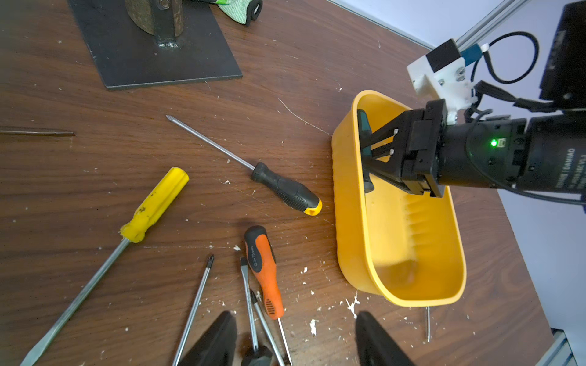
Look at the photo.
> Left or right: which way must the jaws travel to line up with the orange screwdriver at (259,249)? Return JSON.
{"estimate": "left"}
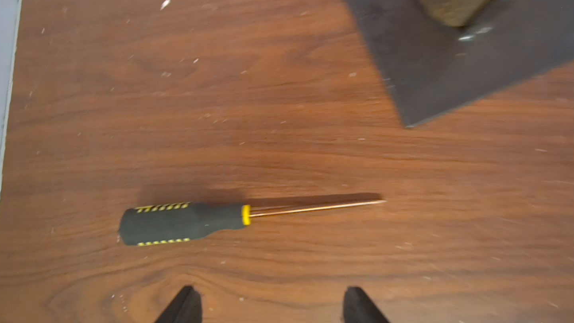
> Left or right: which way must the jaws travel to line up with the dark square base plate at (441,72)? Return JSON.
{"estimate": "right"}
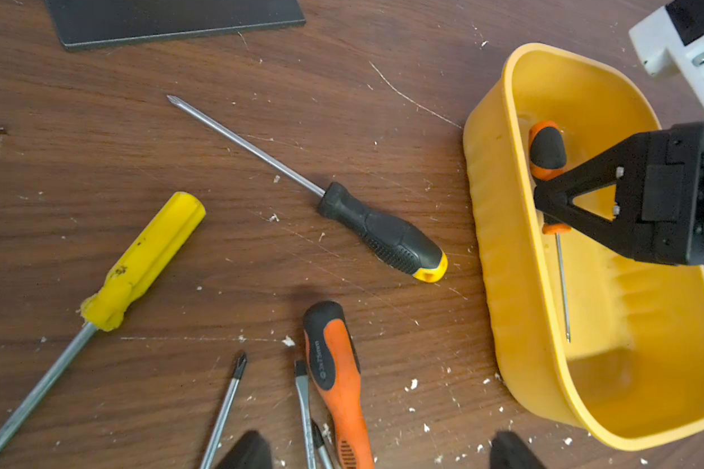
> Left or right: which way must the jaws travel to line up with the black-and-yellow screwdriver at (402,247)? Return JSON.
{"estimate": "right"}
